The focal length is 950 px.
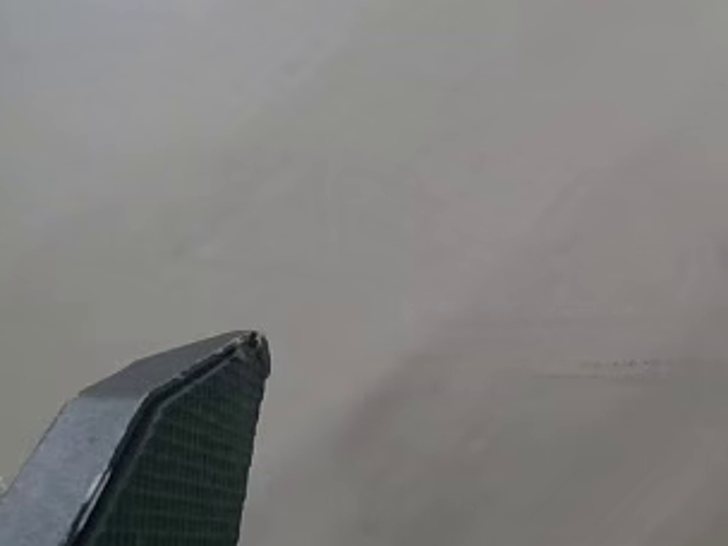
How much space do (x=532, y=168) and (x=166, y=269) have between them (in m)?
0.066

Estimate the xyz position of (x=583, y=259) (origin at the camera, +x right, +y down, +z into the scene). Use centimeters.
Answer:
(3.6, -0.2, 15.1)

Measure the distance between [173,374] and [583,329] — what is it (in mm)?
77

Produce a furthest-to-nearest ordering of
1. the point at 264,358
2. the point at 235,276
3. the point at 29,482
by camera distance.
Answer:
the point at 235,276
the point at 264,358
the point at 29,482

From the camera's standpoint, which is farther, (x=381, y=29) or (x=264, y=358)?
(x=381, y=29)

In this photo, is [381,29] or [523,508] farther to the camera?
[381,29]

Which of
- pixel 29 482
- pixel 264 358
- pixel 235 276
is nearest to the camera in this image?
pixel 29 482

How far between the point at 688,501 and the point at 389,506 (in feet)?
0.136

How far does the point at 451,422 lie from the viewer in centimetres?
14.0

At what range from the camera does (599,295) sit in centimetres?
14.6

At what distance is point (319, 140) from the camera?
179 millimetres

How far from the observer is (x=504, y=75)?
7.01 inches

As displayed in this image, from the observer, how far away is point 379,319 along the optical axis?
0.502 ft

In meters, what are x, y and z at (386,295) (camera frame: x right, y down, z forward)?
(0.004, 0.004, 0.156)

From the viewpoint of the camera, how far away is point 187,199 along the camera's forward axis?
17.8cm

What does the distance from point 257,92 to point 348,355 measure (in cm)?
6.6

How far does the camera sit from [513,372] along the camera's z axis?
142mm

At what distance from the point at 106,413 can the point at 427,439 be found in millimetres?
70

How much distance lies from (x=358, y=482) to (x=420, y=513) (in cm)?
1.1

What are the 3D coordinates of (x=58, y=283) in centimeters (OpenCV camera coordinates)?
(-5.3, 0.2, 17.4)

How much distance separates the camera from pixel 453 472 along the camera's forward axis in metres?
0.135

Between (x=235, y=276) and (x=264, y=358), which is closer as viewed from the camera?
(x=264, y=358)

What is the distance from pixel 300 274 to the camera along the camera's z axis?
0.531ft
